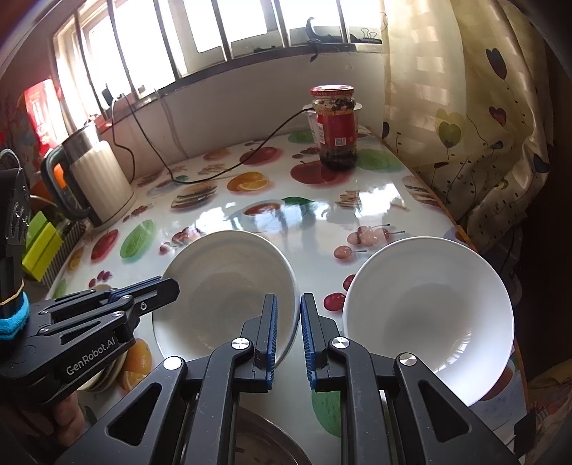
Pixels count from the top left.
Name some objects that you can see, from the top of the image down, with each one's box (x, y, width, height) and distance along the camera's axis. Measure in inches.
glass jar with red lid: [310, 84, 47, 87], 10.3 in
white bowl: [153, 230, 147, 136], 6.6 in

